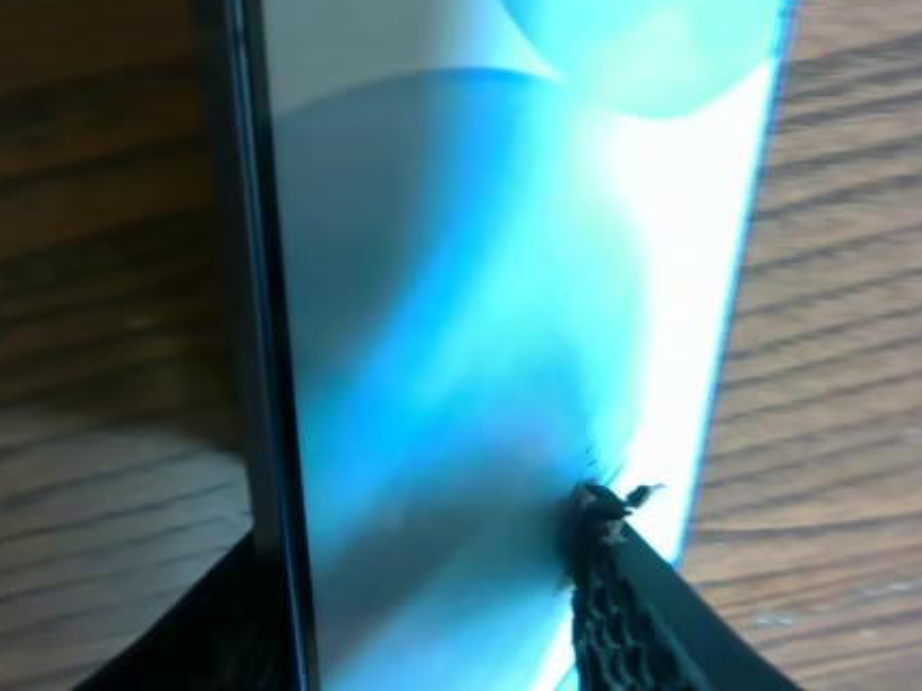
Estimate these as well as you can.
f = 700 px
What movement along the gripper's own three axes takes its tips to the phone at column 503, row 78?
right 11 mm, up 61 mm, forward 10 mm
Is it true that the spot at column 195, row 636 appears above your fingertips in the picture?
no
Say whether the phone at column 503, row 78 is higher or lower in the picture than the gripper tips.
higher
